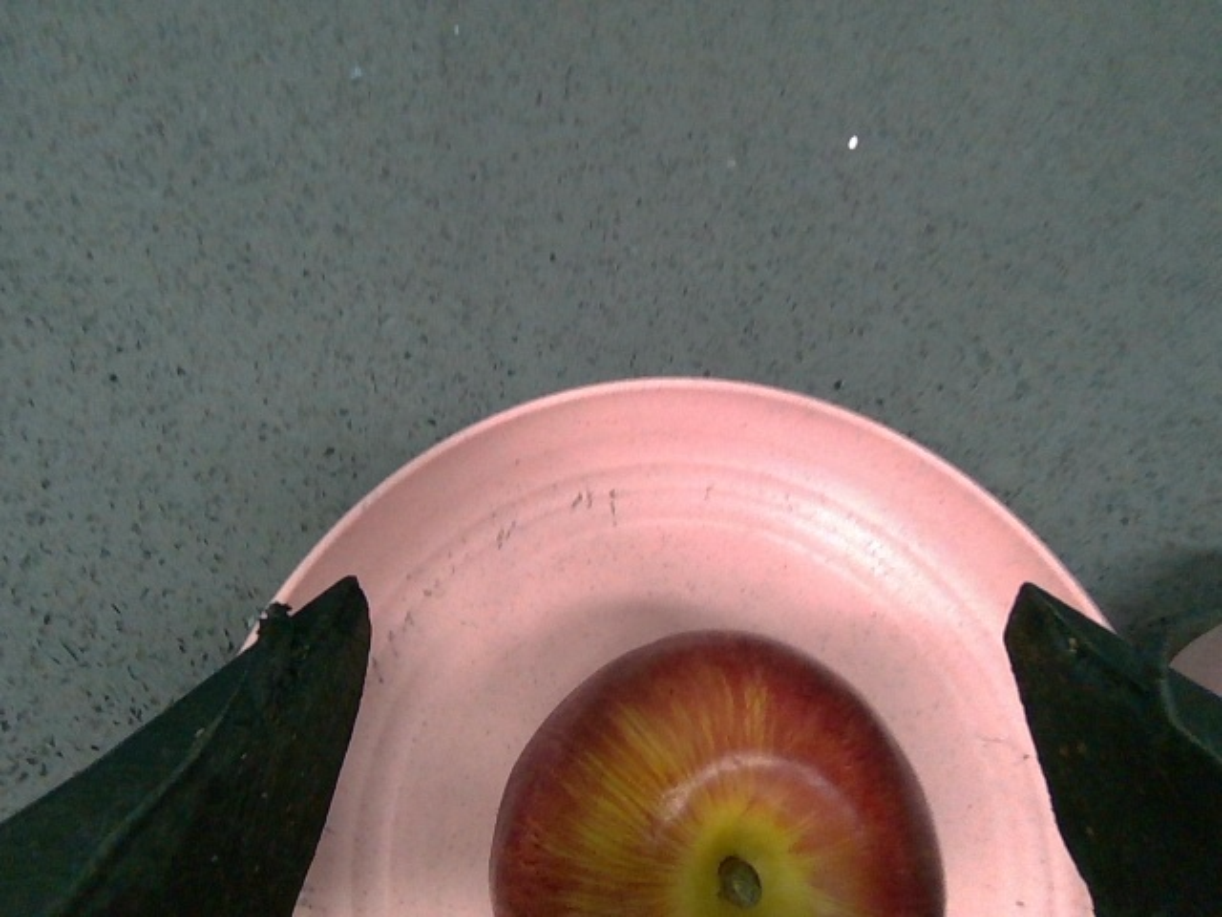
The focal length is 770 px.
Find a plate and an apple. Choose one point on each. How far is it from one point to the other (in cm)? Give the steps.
Plate: pixel (650, 488), depth ≈ 20.6 cm
Apple: pixel (715, 795), depth ≈ 11.6 cm
Difference in the image plane ≈ 4.5 cm
Depth difference = 20.6 − 11.6 = 9.0 cm
Distance = √(difference in the image plane² + depth difference²) = √(4.5² + 9.0²) = 10.1 cm
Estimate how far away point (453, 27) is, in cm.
29.2
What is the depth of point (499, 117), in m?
0.275
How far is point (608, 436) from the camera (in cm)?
20.1
